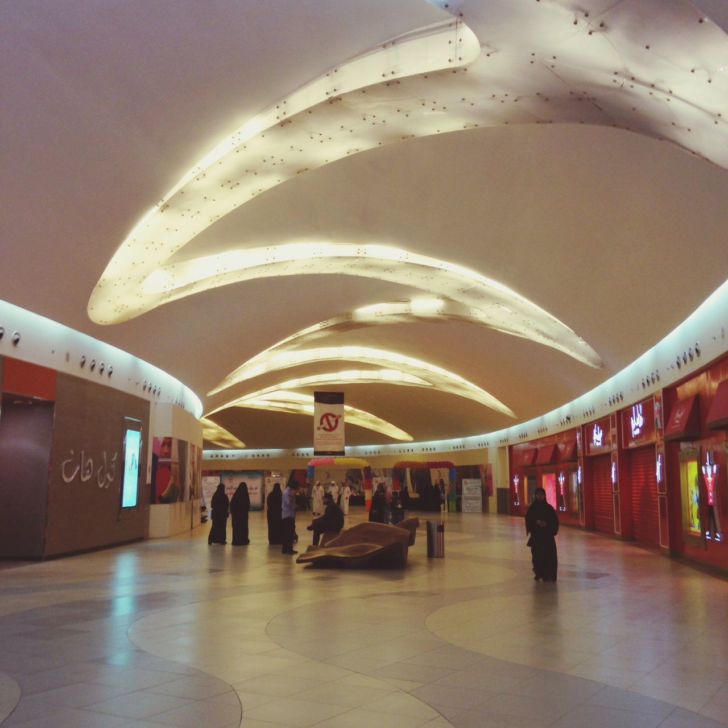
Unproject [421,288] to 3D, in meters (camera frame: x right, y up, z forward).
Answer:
(1.24, 1.62, 15.68)

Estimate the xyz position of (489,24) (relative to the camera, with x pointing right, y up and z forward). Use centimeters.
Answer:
(113, 307, 660)

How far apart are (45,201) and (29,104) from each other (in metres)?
1.90

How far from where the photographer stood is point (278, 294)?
15.3 meters

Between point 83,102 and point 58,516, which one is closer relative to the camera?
point 83,102

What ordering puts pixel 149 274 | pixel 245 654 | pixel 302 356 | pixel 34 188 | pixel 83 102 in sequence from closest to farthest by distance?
1. pixel 245 654
2. pixel 83 102
3. pixel 34 188
4. pixel 149 274
5. pixel 302 356

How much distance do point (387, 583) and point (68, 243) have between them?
6.38 meters

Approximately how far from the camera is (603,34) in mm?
6309

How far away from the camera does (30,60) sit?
246 inches

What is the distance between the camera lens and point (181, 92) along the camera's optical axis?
704 cm

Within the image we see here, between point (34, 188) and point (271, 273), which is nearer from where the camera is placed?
point (34, 188)

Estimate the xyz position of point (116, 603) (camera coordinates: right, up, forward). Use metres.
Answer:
(-2.83, -2.73, 8.34)

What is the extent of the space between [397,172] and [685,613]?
6.39 m

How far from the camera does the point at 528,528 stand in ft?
36.4

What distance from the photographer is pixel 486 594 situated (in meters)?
9.28

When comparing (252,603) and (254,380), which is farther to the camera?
(254,380)

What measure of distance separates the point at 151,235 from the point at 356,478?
34.4 metres

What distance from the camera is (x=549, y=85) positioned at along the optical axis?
293 inches

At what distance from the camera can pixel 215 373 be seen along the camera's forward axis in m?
20.8

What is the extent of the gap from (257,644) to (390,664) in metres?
1.26

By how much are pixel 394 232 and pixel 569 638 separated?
23.7 ft

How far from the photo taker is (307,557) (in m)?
12.4

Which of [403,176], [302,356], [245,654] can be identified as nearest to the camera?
[245,654]
